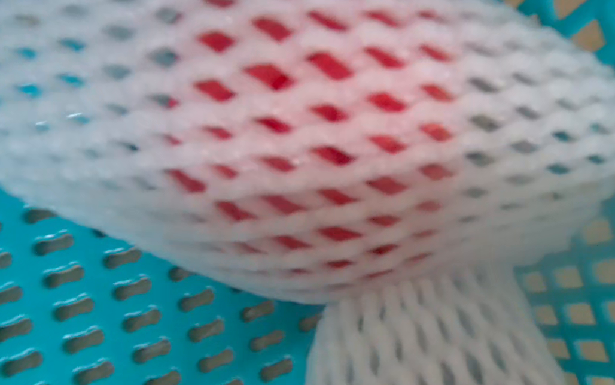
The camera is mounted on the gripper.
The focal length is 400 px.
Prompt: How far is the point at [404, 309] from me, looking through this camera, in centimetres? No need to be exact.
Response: 8 centimetres

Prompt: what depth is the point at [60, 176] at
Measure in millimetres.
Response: 88 millimetres

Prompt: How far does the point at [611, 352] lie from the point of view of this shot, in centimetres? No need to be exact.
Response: 9 centimetres

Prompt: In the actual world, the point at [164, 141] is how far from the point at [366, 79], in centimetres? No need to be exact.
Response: 3 centimetres

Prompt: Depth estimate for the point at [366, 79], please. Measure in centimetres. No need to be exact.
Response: 7 centimetres

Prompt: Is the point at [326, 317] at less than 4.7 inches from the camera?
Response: yes

